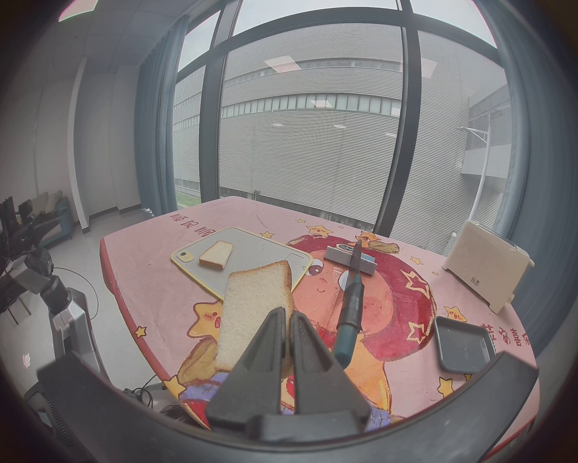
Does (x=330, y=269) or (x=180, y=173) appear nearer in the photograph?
(x=330, y=269)

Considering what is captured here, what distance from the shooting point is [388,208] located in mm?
683

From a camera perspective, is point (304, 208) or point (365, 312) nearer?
point (365, 312)

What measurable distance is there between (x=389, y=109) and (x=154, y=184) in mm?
2301

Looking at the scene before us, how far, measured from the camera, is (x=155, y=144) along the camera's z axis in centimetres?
129.2

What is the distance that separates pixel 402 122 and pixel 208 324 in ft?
3.31

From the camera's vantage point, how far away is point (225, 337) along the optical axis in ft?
0.27

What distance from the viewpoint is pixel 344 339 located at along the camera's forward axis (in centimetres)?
13.0

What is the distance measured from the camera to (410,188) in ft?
2.22

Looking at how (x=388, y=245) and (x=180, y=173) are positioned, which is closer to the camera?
(x=388, y=245)

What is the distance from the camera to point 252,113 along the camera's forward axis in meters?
1.00

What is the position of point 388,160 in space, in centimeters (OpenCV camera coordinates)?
(55.5, -39.5, 73.0)

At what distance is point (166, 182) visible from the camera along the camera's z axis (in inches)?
58.63

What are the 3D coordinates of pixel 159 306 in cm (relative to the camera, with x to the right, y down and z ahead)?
(-19.3, 11.3, 18.1)

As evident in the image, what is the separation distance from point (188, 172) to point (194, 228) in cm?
159.5

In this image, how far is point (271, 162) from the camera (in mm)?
1083

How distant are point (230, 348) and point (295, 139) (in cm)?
109.6
